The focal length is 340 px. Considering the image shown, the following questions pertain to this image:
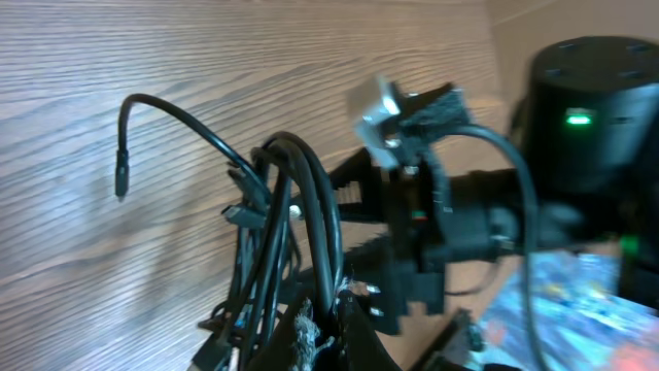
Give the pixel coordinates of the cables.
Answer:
(280, 221)

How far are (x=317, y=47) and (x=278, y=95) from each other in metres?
0.100

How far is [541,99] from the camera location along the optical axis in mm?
161

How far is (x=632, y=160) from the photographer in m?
0.159

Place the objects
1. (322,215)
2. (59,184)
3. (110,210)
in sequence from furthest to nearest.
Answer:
1. (110,210)
2. (59,184)
3. (322,215)

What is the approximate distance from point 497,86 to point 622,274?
75.2 cm

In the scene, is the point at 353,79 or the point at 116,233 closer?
the point at 116,233

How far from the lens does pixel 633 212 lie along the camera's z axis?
0.174m

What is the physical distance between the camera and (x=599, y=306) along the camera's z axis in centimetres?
87.1

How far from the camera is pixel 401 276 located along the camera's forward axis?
170 mm

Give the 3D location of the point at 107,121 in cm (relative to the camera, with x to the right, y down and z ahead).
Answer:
(-19.4, -5.6, 28.8)

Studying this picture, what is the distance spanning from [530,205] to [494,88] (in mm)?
729

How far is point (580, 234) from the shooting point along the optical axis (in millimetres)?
189

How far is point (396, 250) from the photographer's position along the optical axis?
0.173 m

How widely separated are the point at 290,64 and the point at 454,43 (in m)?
0.437

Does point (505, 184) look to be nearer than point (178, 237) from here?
Yes

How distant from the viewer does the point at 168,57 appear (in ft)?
1.063

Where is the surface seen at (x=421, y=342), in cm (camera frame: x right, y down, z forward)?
(15.2, 26.1, 55.6)
